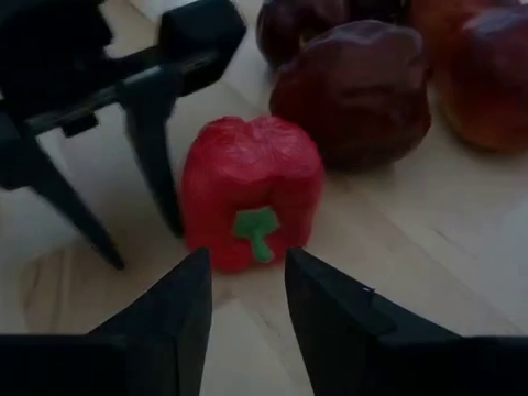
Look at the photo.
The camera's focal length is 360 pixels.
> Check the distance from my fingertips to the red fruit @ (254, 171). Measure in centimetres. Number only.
4.0
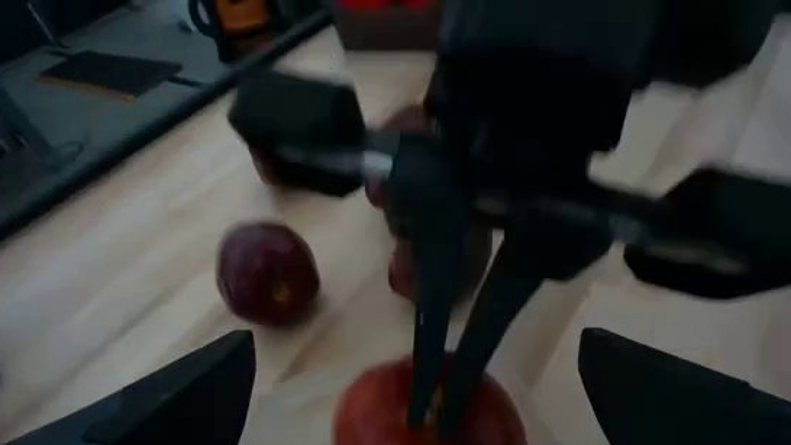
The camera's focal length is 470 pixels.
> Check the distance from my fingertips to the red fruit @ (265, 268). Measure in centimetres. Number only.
21.6
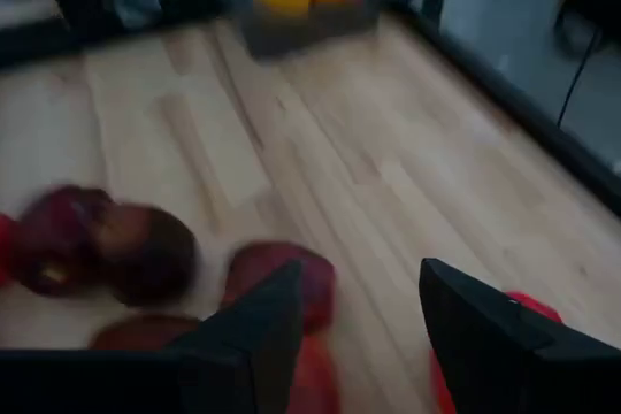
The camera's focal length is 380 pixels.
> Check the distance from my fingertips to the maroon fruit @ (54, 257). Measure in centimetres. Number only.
23.8
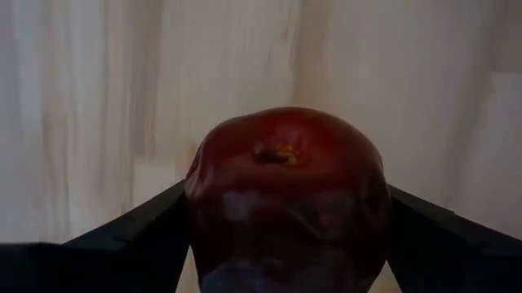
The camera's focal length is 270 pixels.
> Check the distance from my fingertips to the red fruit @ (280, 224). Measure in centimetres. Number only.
3.2
